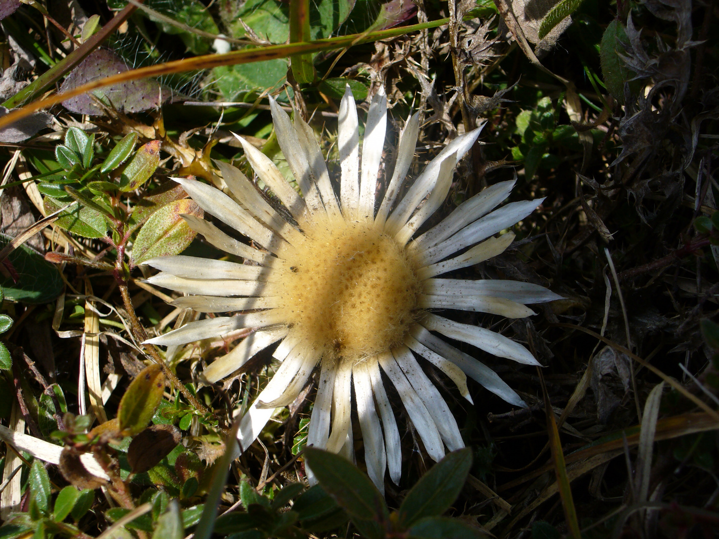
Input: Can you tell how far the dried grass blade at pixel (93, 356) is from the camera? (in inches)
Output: Seen from the camera, the dried grass blade at pixel (93, 356) lies at a depth of 6.2 inches.
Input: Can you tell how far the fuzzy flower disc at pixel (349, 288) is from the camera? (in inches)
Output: Seen from the camera, the fuzzy flower disc at pixel (349, 288) lies at a depth of 5.5 inches.
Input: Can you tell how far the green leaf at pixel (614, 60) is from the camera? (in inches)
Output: Seen from the camera, the green leaf at pixel (614, 60) lies at a depth of 5.5 inches.
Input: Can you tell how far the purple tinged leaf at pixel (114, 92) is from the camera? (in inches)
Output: Seen from the camera, the purple tinged leaf at pixel (114, 92) lies at a depth of 6.3 inches.
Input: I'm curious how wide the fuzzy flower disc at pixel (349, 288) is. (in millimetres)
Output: A gripper closing on the fuzzy flower disc at pixel (349, 288) needs an opening of about 32 millimetres.
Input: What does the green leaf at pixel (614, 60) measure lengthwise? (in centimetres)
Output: Judging from the image, the green leaf at pixel (614, 60) is about 1.8 centimetres long.
